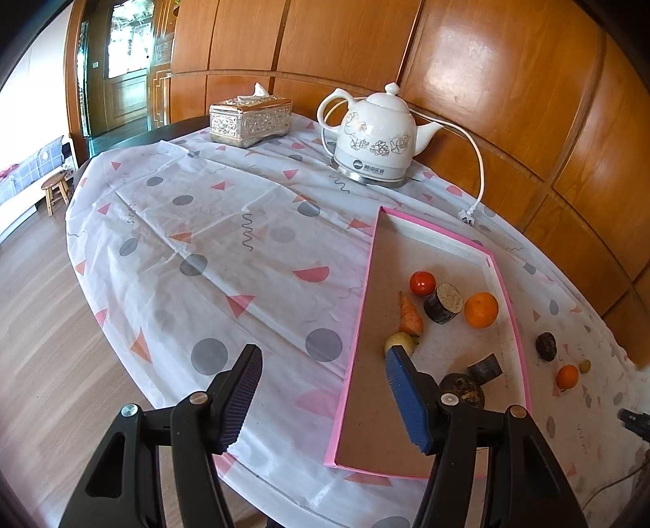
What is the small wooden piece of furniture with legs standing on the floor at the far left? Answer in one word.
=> Stool
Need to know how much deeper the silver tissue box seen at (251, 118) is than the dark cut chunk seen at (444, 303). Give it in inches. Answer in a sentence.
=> Seen from the camera, the silver tissue box seen at (251, 118) lies further off than the dark cut chunk seen at (444, 303) by about 7.5 inches.
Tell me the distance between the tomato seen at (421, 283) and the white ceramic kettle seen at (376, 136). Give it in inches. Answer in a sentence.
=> The Euclidean distance from the tomato seen at (421, 283) to the white ceramic kettle seen at (376, 136) measures 10.6 inches.
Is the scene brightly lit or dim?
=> The scene is brightly lit.
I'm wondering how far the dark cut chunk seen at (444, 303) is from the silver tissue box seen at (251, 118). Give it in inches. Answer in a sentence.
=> As the crow flies, the silver tissue box seen at (251, 118) to the dark cut chunk seen at (444, 303) is 18.8 inches.
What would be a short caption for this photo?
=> Robot grippers over a patterned tablecloth
